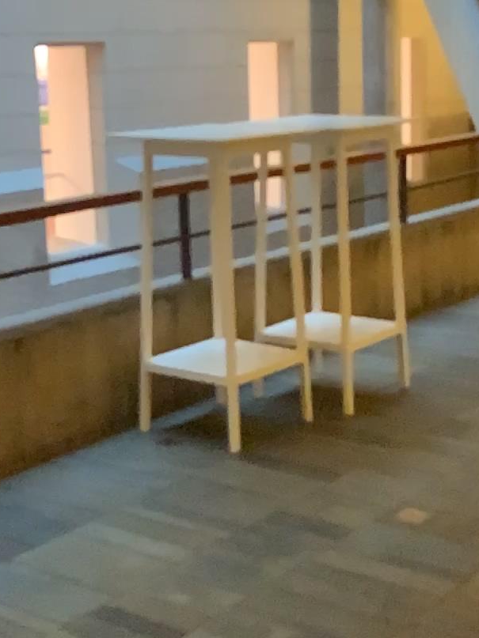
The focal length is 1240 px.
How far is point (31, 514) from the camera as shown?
4.12 metres

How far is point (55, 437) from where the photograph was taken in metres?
4.72

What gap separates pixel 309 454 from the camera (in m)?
4.54

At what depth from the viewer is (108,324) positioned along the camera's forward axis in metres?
4.84

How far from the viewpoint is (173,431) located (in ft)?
15.9

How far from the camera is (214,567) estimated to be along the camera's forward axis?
144 inches

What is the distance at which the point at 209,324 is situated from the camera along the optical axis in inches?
189
